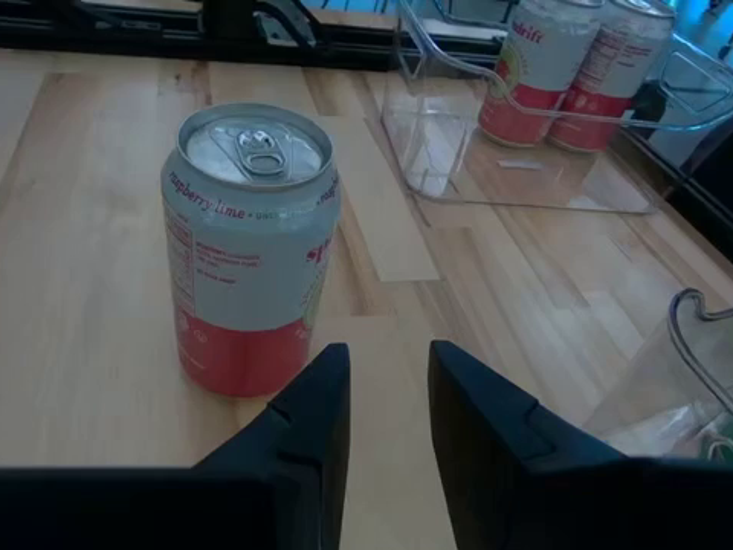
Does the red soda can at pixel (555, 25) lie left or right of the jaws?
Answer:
The side of the gripper that the red soda can at pixel (555, 25) is on is the right.
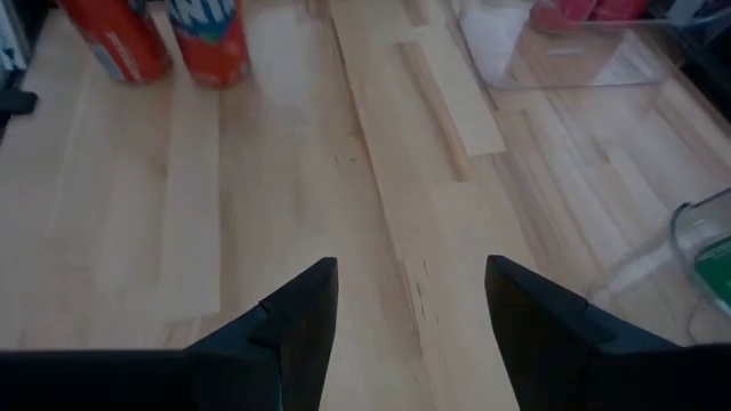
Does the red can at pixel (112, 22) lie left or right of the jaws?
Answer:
The side of the gripper that the red can at pixel (112, 22) is on is the left.
